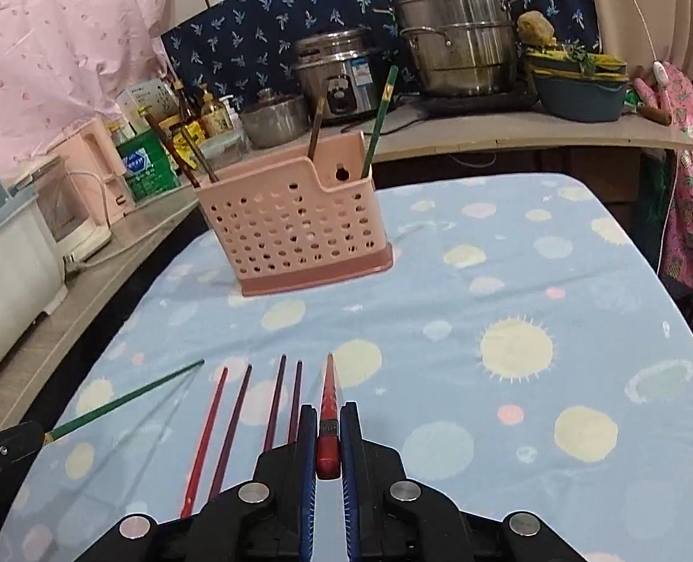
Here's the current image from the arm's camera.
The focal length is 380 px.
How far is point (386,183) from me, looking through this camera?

75.0 cm

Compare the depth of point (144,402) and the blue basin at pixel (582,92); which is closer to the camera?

Point (144,402)

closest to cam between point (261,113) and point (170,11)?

Point (261,113)

